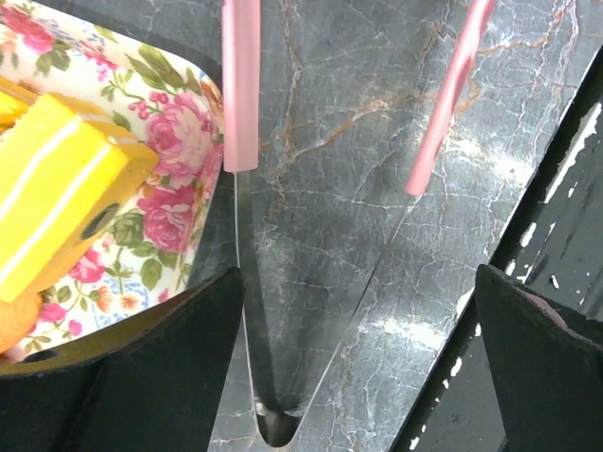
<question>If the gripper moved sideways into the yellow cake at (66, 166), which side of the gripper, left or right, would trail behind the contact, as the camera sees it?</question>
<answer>right</answer>
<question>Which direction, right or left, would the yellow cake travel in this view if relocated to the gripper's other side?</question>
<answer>right</answer>
